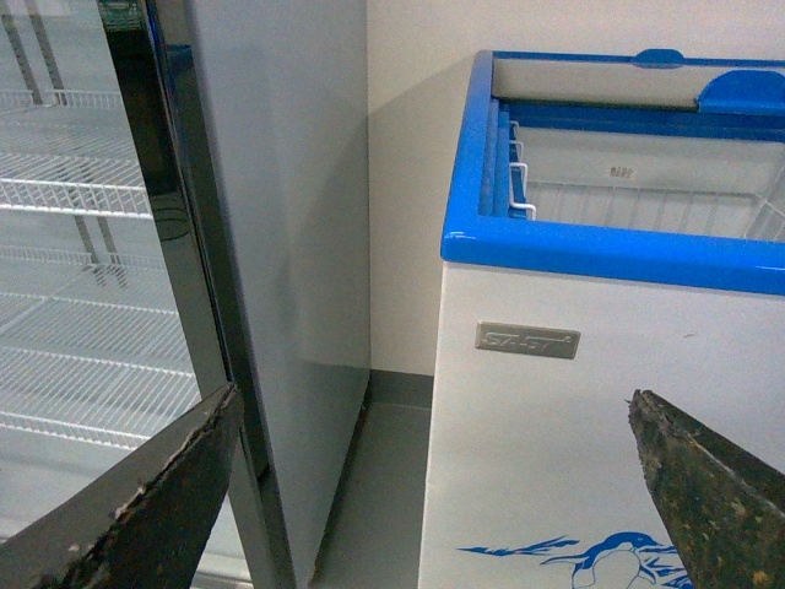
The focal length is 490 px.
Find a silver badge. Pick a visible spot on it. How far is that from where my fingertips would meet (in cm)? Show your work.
Where the fingertips would meet: at (434, 404), depth ≈ 10.2 cm
Silver badge: at (526, 341), depth ≈ 33.5 cm
Ahead = object depth - fingertip depth = 33.5 - 10.2 = 23.3 cm
Right of the fingertips ≈ 8.3 cm
Down from the fingertips ≈ 0.6 cm
Distance = √(ahead² + right² + down²) = √(23.3² + 8.3² + 0.6²) = 24.7 cm
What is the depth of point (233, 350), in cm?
43.4
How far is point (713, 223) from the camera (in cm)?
75.9
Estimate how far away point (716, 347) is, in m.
0.314
